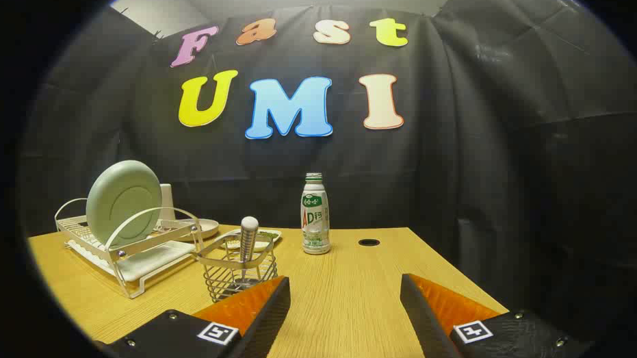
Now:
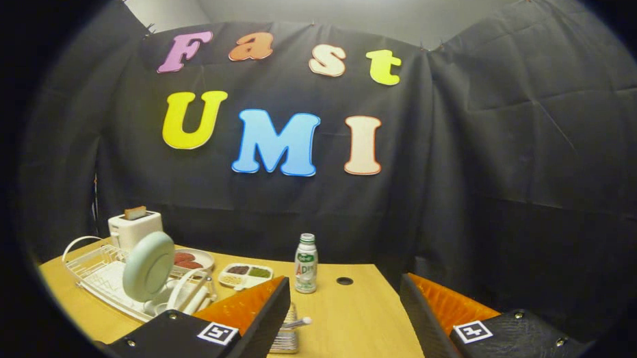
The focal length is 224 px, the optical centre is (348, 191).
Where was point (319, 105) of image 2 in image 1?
[329, 70]
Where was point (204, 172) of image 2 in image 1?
[218, 144]
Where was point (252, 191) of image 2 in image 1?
[267, 157]
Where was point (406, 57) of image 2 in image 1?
[409, 23]
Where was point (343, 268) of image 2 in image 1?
[370, 231]
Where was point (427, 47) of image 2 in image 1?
[430, 14]
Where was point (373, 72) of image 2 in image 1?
[380, 37]
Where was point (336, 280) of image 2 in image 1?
[359, 242]
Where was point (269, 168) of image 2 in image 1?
[283, 131]
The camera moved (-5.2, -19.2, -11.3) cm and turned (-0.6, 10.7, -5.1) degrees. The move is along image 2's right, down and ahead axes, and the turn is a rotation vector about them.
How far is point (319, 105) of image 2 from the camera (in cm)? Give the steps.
In image 1: (329, 70)
Lens distortion: too large to triangulate
Estimated depth ≈ 91.5 cm
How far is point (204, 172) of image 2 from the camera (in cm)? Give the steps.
In image 1: (218, 144)
Lens distortion: too large to triangulate
Estimated depth ≈ 79.3 cm
